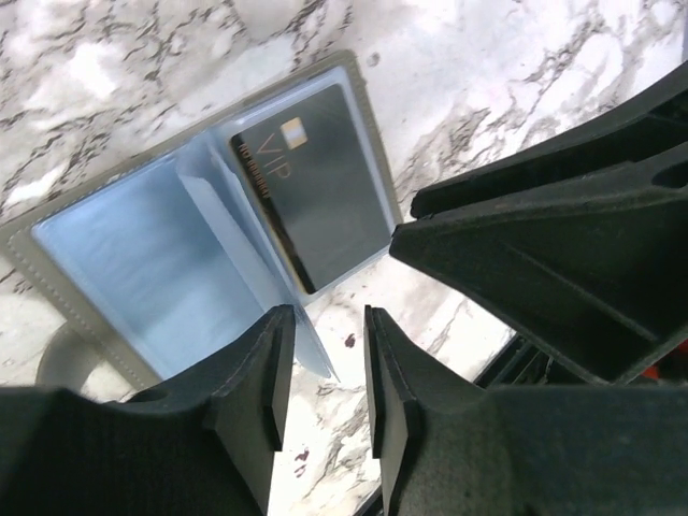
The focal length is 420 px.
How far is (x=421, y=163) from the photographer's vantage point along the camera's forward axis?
0.813 feet

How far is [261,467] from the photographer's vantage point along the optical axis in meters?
0.105

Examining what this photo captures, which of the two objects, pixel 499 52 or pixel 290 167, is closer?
pixel 290 167

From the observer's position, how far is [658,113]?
11.7cm

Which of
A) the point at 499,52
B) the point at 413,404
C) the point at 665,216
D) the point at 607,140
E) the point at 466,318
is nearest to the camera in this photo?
the point at 413,404

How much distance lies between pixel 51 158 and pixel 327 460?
232mm

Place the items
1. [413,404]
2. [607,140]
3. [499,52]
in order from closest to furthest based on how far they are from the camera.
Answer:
[413,404] < [607,140] < [499,52]

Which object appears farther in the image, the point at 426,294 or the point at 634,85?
the point at 634,85

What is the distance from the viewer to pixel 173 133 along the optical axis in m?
0.162

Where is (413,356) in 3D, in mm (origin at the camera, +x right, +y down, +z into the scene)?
(15, 21, 96)

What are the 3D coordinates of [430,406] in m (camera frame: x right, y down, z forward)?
(0.012, 0.021, 0.062)

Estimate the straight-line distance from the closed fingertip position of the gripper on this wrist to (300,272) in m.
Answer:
0.058

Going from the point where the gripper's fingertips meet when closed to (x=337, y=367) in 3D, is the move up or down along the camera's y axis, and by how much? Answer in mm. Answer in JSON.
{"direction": "down", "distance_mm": 44}

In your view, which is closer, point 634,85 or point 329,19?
point 329,19

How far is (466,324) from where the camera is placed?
32.9 centimetres

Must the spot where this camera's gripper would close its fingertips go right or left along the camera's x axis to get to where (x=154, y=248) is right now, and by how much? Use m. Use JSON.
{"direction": "left", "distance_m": 0.067}

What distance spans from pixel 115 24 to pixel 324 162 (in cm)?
9.0

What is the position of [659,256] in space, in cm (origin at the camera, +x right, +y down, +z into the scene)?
(7.9, -0.2, 10.6)

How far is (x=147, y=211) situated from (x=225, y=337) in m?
0.066

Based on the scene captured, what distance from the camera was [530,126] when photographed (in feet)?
0.990

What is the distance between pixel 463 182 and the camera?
14.9 cm

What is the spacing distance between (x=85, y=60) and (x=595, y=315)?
7.18 inches

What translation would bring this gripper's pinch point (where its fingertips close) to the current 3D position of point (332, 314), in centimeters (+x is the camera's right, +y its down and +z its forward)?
(-0.2, 1.0, 9.2)

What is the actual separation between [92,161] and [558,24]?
0.301 metres

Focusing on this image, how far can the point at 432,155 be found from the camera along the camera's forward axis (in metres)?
0.251

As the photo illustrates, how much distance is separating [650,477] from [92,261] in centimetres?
16.4

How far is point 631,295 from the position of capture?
11.5 cm
